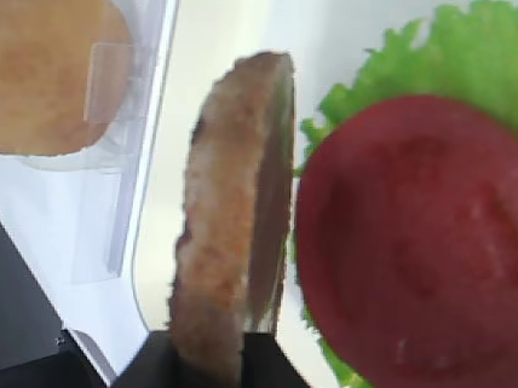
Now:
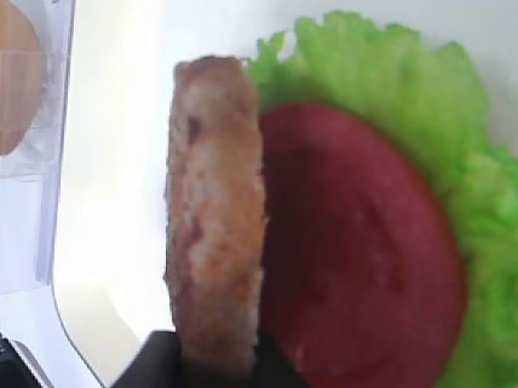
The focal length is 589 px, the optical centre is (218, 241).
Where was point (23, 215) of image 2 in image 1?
[98, 207]
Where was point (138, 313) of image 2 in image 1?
hidden
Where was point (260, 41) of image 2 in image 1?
[389, 31]
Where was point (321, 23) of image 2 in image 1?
[466, 11]
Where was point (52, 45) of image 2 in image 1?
[141, 39]
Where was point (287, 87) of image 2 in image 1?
[415, 77]
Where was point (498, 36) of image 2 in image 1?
out of view
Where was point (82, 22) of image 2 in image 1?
[184, 14]
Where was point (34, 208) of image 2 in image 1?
[110, 200]
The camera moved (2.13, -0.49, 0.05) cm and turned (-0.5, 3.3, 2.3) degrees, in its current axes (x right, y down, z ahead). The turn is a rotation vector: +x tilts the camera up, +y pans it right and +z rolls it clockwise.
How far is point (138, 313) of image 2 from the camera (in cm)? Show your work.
Match in image 1: hidden, so can't triangulate
Estimated depth ≈ 27.1 cm
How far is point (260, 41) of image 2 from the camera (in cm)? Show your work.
Match in image 1: (389, 31)
Lens distortion: small
Without the rotation = (389, 31) rotated by (0.5, -3.3, -2.3) degrees = (345, 22)
Disparity in x = 345 - 260 = 85 px
Pixels from centre = 345 - 218 = 127 px
Depth = (focal length × move right - pixels from centre × move ahead) / disparity = (589 × 2.13 - 127 × 0.05) / 85 = (1254.57 - 6.35) / 85 = 1248.22 / 85 = 14.7 cm
